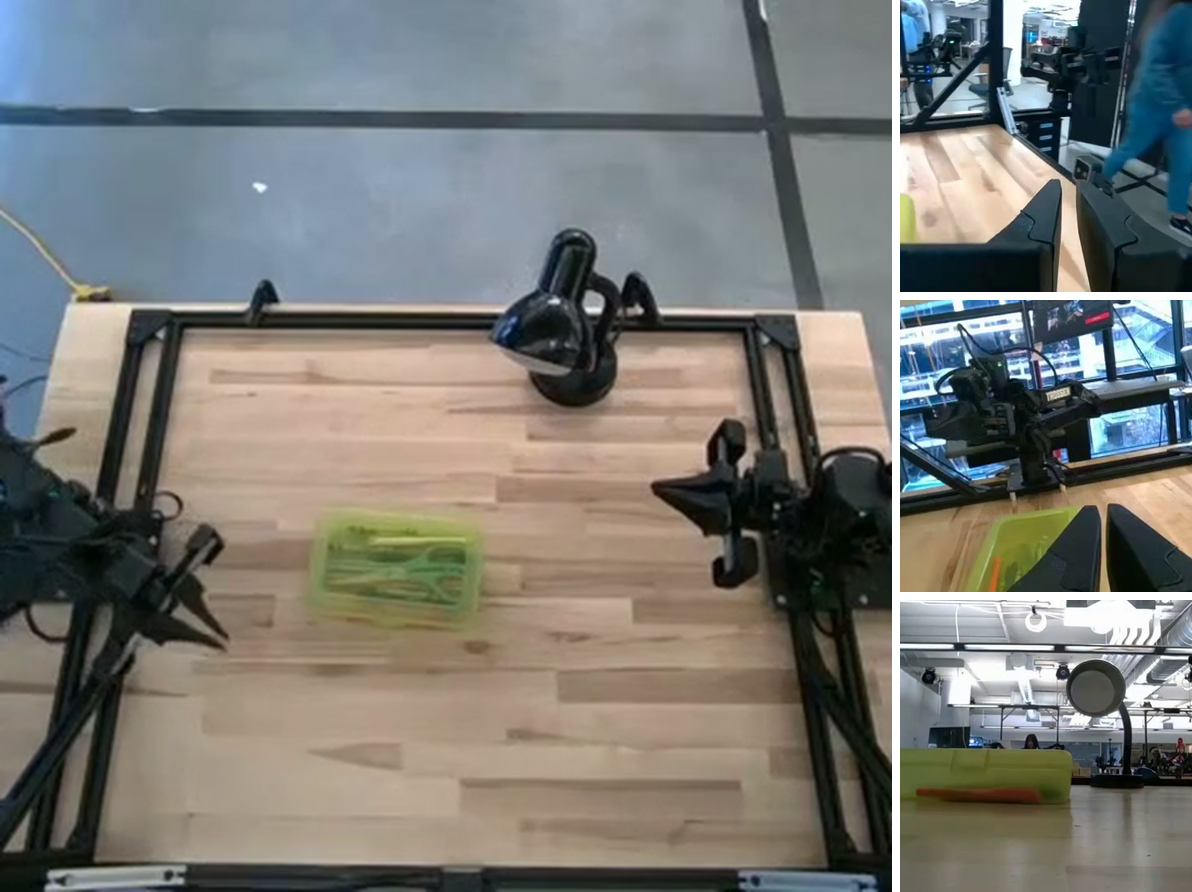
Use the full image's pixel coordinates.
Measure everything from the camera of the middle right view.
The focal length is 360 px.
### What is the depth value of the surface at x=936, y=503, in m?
0.755

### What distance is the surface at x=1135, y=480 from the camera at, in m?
0.737

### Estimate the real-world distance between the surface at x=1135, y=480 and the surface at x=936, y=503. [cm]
42.0

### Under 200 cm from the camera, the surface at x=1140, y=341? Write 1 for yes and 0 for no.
0

